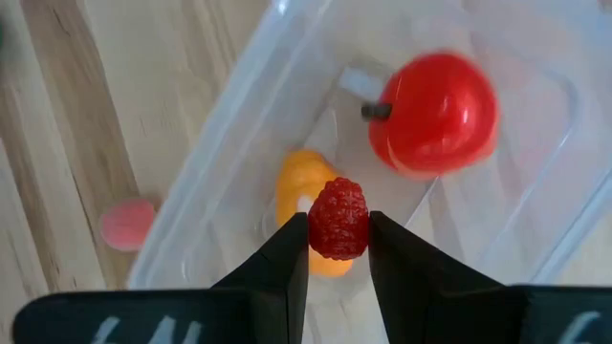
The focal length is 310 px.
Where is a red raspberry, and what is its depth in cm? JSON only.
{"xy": [338, 210], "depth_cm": 10.1}
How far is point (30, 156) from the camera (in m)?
0.209
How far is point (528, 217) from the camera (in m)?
0.178
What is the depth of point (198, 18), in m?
0.189
